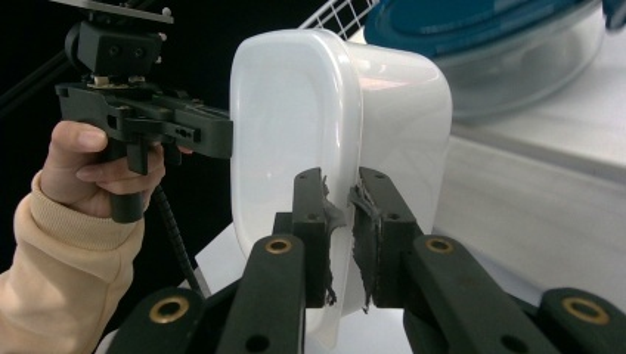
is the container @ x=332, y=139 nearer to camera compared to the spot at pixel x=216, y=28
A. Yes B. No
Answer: A. Yes
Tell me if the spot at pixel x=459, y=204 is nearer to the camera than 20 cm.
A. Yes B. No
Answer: B. No
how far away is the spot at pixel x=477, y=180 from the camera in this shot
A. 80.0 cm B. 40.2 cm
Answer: B. 40.2 cm
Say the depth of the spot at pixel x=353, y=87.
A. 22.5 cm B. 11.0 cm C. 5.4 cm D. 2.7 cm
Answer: B. 11.0 cm
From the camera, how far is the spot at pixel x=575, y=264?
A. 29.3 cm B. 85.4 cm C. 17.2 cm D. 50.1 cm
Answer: A. 29.3 cm
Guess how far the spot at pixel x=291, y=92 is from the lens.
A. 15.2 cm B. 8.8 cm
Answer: A. 15.2 cm
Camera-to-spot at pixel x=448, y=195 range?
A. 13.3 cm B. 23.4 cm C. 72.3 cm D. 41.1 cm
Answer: D. 41.1 cm
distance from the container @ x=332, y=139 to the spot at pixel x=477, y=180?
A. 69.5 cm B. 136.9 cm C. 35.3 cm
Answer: C. 35.3 cm
